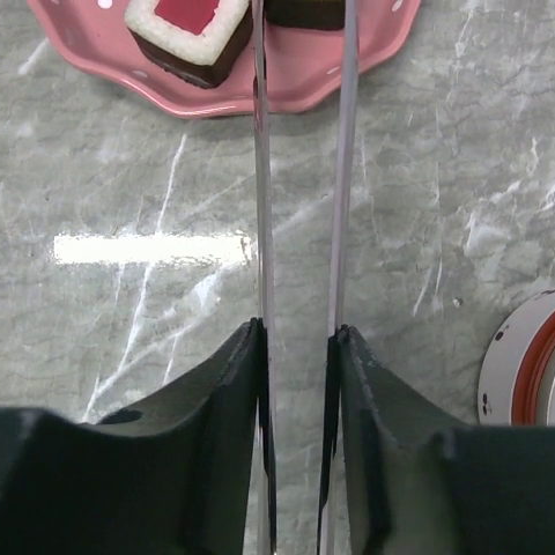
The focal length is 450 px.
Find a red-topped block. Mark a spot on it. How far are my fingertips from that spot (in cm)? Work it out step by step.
Where the fingertips would meet: at (303, 334), depth: about 14.9 cm
Red-topped block: at (190, 26), depth: about 18.0 cm
Forward = object depth - fingertip depth = 18.0 - 14.9 = 3.1 cm
Right of the fingertips: about -4.7 cm
Down from the fingertips: about -12.0 cm
Total distance = sqrt(forward^2 + right^2 + down^2) = sqrt(3.1^2 + (-4.7)^2 + (-12.0)^2) = 13.3 cm
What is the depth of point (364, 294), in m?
0.218
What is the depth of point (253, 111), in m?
0.197
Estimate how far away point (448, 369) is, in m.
0.221
